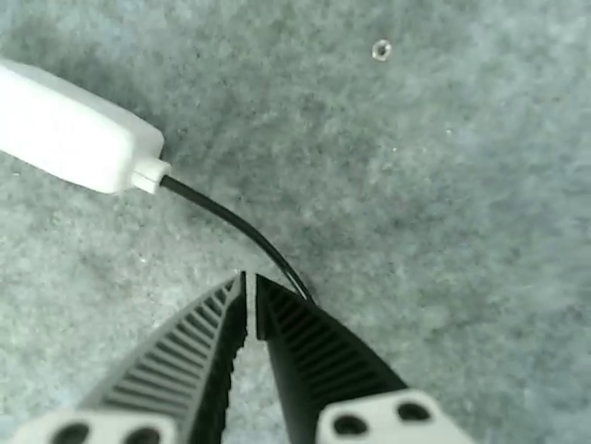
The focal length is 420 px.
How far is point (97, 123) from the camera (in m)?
0.108
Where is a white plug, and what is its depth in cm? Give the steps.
Pixel: (60, 129)
Edges: (56, 175), (93, 96)
Size in the image = √((93 − 56)² + (175 − 96)²) = 87 px
Actual size ≈ 2.3 cm
Depth = focal length × actual size ÷ size in the image = 420 × 2.3 ÷ 87 = 11.1 cm
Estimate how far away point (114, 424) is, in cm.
7.0
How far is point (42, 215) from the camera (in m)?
0.139
